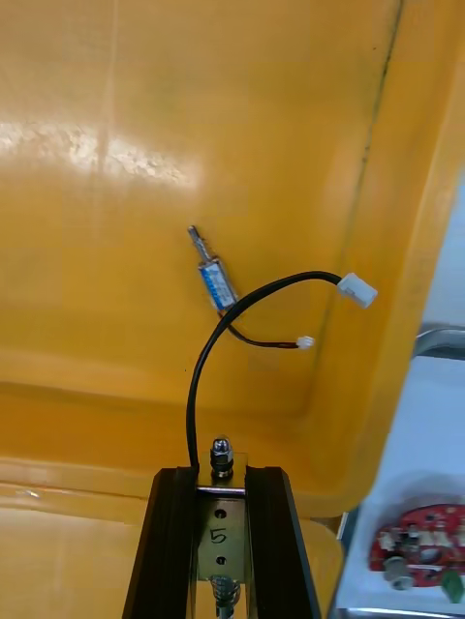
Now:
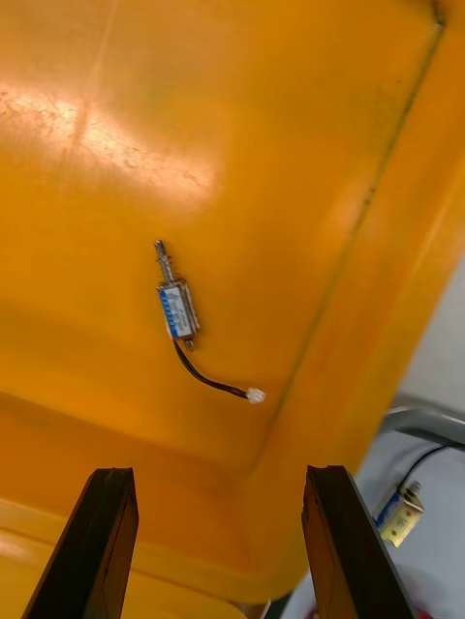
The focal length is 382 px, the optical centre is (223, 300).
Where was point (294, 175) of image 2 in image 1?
[297, 148]
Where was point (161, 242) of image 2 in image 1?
[194, 227]
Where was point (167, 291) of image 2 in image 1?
[207, 269]
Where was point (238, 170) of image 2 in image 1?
[249, 152]
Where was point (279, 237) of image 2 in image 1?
[294, 204]
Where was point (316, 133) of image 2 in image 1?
[310, 108]
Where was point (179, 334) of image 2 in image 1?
[224, 304]
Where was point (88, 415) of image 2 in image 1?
[153, 394]
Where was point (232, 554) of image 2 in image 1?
[309, 478]
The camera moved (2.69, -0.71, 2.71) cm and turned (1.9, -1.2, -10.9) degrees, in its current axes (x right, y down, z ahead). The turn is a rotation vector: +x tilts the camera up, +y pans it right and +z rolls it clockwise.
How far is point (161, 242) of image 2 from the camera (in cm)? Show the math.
In image 1: (194, 227)
Lens distortion: small
With the camera's turn undone = (194, 227) rotated by (-1.9, 1.2, 10.9) degrees = (215, 237)
Parallax in x = 215 − 161 = 54 px
Pixels from centre = 215 − 223 = -8 px
Depth = (focal length × move right − pixels from centre × move ahead) ÷ parallax = (382 × 2.69 − (-8) × 2.71) ÷ 54 = (1027.58 − (-21.68)) ÷ 54 = 1049.26 ÷ 54 = 19.4 cm
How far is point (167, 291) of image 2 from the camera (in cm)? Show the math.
In image 1: (207, 269)
Lens distortion: small
With the camera's turn undone = (207, 269) rotated by (-1.9, 1.2, 10.9) degrees = (220, 280)
Parallax in x = 220 − 167 = 53 px
Pixels from centre = 220 − 223 = -3 px
Depth = (focal length × move right − pixels from centre × move ahead) ÷ parallax = (382 × 2.69 − (-3) × 2.71) ÷ 53 = (1027.58 − (-8.13)) ÷ 53 = 1035.71 ÷ 53 = 19.5 cm
